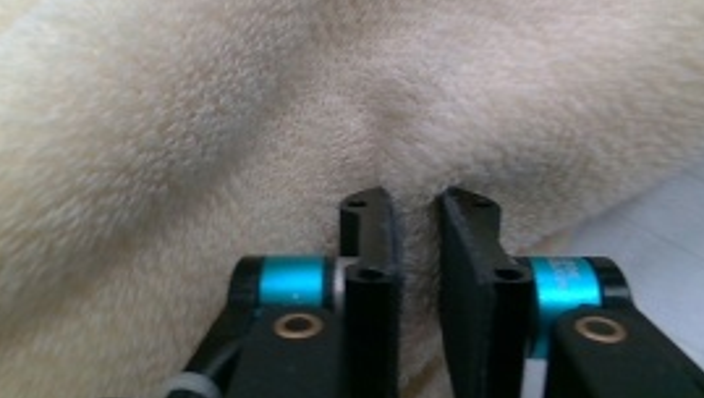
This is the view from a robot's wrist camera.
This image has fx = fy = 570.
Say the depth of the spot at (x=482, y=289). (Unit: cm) 7.7 centimeters.
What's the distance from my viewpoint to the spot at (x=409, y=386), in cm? About 9.5 centimeters.
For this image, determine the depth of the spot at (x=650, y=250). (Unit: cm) About 12.5 centimeters.
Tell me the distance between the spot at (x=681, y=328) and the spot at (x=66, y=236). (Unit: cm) Around 12.0 centimeters.
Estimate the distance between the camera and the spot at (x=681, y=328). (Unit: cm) Close to 11.5 centimeters.
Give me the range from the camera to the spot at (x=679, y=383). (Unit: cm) The camera is 6.0 centimeters from the spot at (x=679, y=383).
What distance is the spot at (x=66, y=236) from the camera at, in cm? 9.8 centimeters or so.
